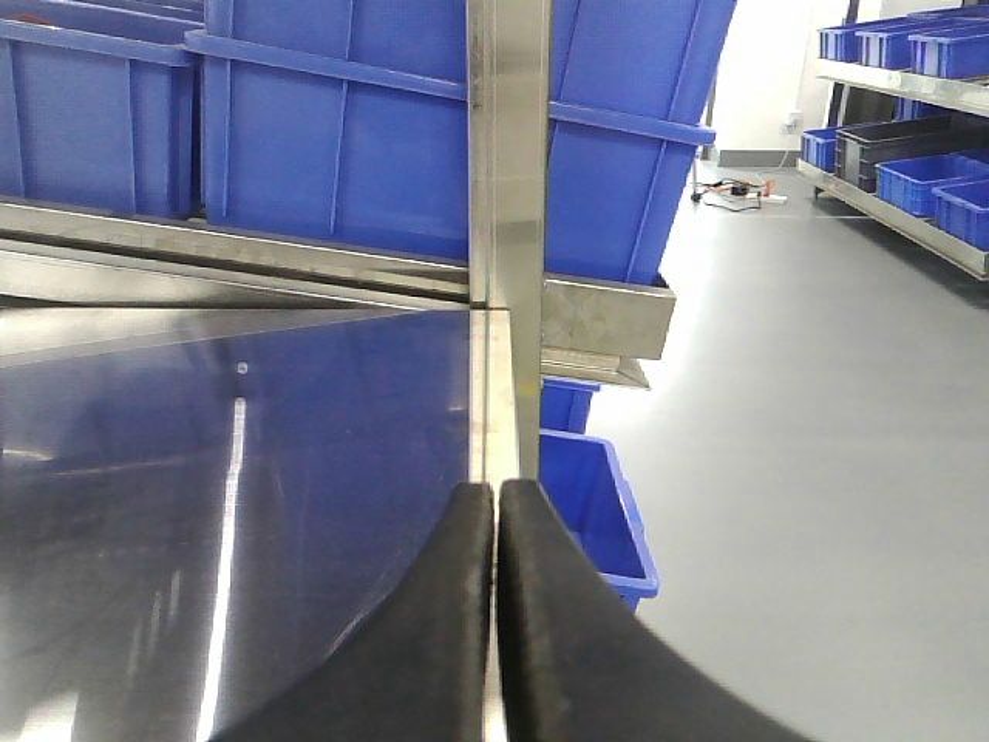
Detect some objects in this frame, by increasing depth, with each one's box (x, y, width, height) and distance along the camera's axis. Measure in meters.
blue plastic bin: [0, 0, 196, 216]; 0.681 m
large blue storage bin: [547, 0, 189, 283]; 0.690 m
blue plastic bin: [187, 0, 549, 283]; 0.694 m
large blue storage bin: [187, 32, 281, 226]; 0.701 m
metal shelf: [0, 201, 675, 185]; 0.743 m
blue plastic bin: [541, 431, 119, 178]; 1.291 m
blue plastic bin: [541, 379, 59, 54]; 1.437 m
blue plastic bin: [909, 20, 80, 59]; 3.105 m
blue plastic bin: [876, 155, 113, 63]; 3.262 m

